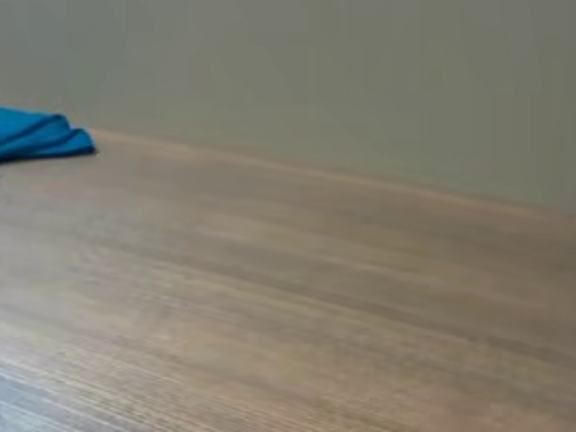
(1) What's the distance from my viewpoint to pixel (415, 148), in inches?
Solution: 24.5 in
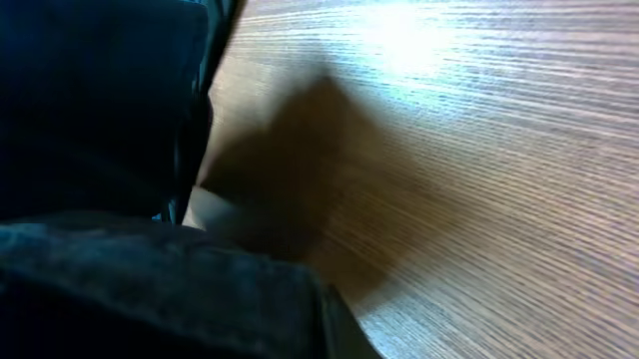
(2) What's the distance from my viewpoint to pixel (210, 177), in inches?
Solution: 13.8 in
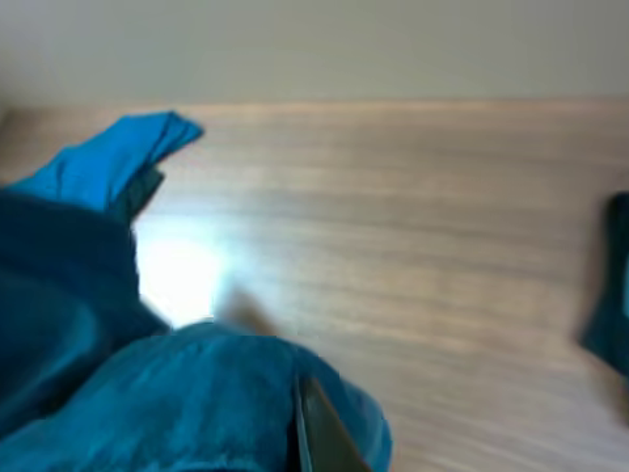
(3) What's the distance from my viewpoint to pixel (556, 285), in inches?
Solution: 20.2 in
